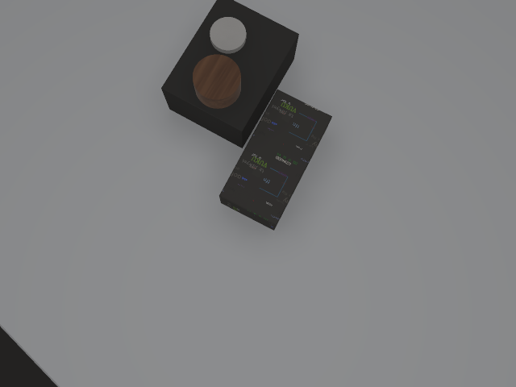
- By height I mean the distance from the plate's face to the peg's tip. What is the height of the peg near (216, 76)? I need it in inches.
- 0.8 inches.
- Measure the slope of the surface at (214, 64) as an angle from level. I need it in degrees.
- 0°.
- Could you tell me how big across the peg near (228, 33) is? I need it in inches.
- 1.3 inches.
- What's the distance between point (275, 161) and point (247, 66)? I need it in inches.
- 3.5 inches.
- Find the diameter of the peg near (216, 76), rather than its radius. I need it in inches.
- 1.6 inches.
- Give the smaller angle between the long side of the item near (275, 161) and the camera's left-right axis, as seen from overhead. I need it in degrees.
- 63°.
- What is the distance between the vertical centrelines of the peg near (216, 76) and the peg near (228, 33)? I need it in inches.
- 1.9 inches.
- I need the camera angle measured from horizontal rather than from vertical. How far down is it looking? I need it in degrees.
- 79°.
